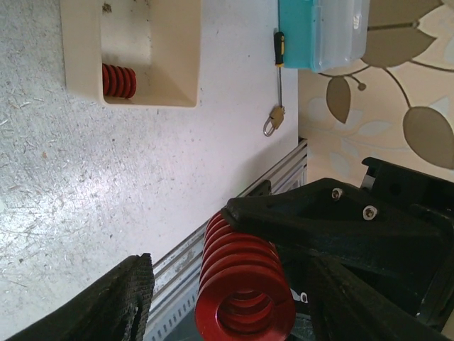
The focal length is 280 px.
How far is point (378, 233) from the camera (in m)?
0.10
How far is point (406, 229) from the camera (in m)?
0.10
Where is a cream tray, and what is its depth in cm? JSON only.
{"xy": [176, 53], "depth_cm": 29.1}
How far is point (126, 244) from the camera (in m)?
0.34
